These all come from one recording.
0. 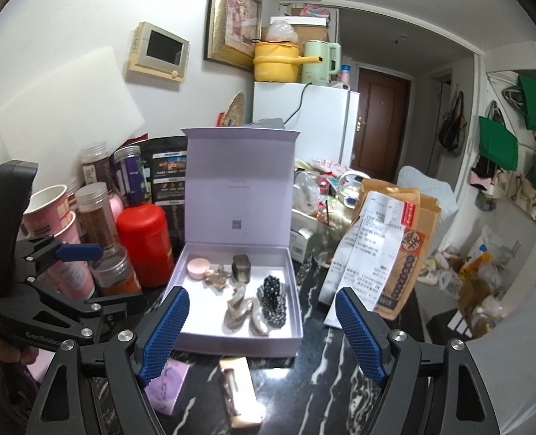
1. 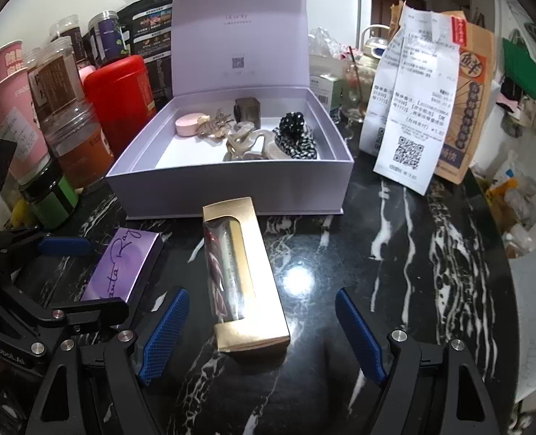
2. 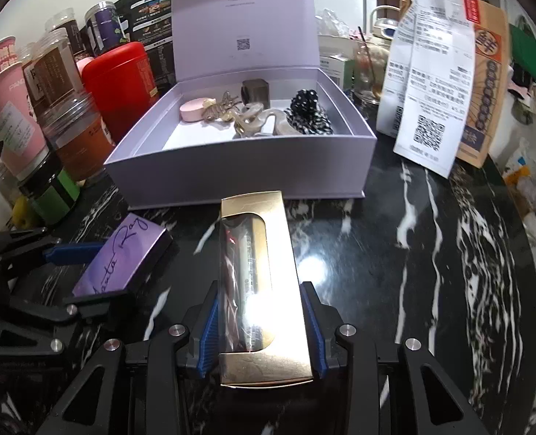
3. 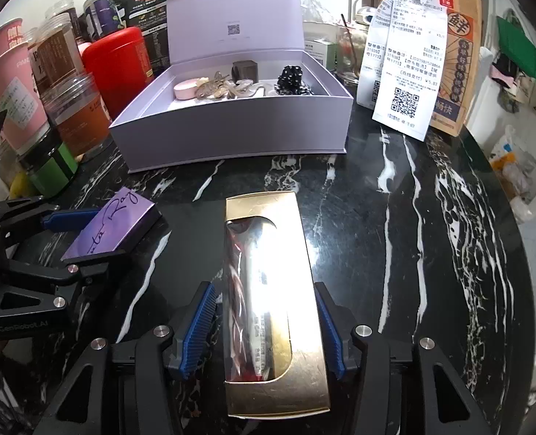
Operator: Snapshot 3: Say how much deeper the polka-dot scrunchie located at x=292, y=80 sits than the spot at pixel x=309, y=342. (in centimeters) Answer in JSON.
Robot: {"result_cm": 14.8}
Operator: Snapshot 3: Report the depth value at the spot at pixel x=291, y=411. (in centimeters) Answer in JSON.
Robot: {"result_cm": 5.8}
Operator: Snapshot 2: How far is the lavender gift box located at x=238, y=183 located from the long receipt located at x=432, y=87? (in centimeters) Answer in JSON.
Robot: {"result_cm": 23.5}
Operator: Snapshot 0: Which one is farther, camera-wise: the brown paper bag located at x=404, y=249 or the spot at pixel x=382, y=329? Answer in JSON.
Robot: {"result": "brown paper bag located at x=404, y=249"}
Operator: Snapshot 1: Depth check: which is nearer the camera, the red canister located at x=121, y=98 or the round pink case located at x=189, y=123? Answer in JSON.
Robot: {"result": "red canister"}
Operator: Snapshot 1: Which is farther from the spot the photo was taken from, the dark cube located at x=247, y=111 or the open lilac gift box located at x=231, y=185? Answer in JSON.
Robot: {"result": "dark cube"}
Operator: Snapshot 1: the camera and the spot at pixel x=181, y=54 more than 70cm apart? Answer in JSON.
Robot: {"result": false}
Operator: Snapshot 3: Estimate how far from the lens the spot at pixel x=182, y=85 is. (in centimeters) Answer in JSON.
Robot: {"result_cm": 29.5}
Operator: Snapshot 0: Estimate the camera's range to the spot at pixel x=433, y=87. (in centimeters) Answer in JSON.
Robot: {"result_cm": 212.9}
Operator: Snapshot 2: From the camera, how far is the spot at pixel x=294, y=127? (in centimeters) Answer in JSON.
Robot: {"result_cm": 21.6}
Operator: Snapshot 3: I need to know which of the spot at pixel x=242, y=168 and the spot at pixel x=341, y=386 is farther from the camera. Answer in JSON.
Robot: {"result": "spot at pixel x=242, y=168"}
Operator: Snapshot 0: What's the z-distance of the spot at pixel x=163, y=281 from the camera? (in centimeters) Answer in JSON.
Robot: {"result_cm": 40.8}
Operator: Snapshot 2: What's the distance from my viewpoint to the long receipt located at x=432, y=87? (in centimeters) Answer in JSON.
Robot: {"result_cm": 16.7}
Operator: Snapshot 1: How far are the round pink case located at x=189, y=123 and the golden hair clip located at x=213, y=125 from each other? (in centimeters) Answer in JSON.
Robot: {"result_cm": 4.4}
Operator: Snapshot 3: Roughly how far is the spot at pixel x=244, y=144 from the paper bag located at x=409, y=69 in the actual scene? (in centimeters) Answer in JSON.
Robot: {"result_cm": 22.7}
